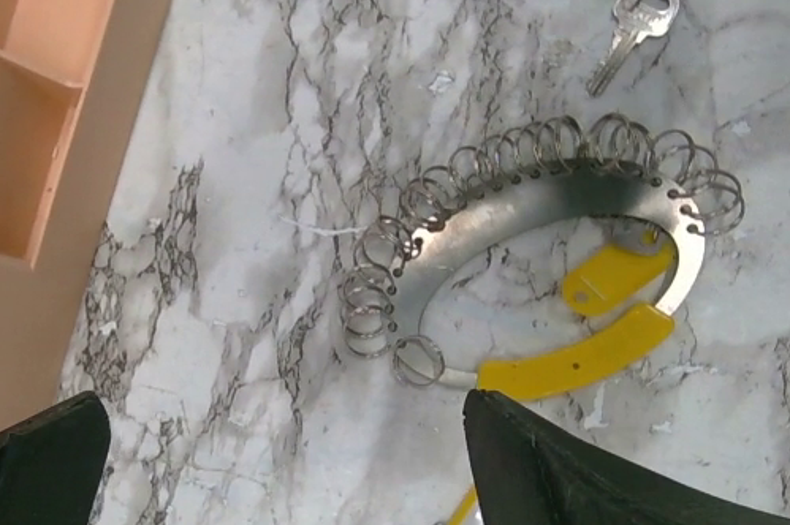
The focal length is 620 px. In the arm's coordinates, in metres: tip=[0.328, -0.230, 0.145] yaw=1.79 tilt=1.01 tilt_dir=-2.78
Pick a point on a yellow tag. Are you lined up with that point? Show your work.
Yellow tag: at (615, 272)
Where the gripper would land if lowered vertically: (362, 403)
Gap right in the picture ≈ 0.105 m
Gap up in the picture ≈ 0.052 m
Picture right, in the arm's axes = (cos(yaw), sin(yaw)) = (cos(1.79), sin(1.79)) = (-0.217, 0.976)
Picture up, in the arm's axes = (-sin(yaw), cos(yaw)) = (-0.976, -0.217)
Move = gap right × picture right + gap up × picture up = 0.105 × (-0.217, 0.976) + 0.052 × (-0.976, -0.217) = (-0.074, 0.091) m
Target = tip + move = (0.328, -0.230) + (-0.074, 0.091) = (0.254, -0.139) m
Length of the move = √((-0.074)² + 0.091²) = 0.117 m
Lined up (within 0.02 m)? 0.117 ≥ 0.02, so no
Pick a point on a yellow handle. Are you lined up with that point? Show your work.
Yellow handle: at (586, 362)
Where the gripper would land if lowered vertically: (362, 403)
Gap right in the picture ≈ 0.093 m
Gap up in the picture ≈ 0.016 m
Picture right, in the arm's axes = (cos(yaw), sin(yaw)) = (cos(1.79), sin(1.79)) = (-0.217, 0.976)
Picture up, in the arm's axes = (-sin(yaw), cos(yaw)) = (-0.976, -0.217)
Move = gap right × picture right + gap up × picture up = 0.093 × (-0.217, 0.976) + 0.016 × (-0.976, -0.217) = (-0.036, 0.087) m
Target = tip + move = (0.328, -0.230) + (-0.036, 0.087) = (0.292, -0.143) m
Length of the move = √((-0.036)² + 0.087²) = 0.094 m
Lined up (within 0.02 m)? 0.094 ≥ 0.02, so no
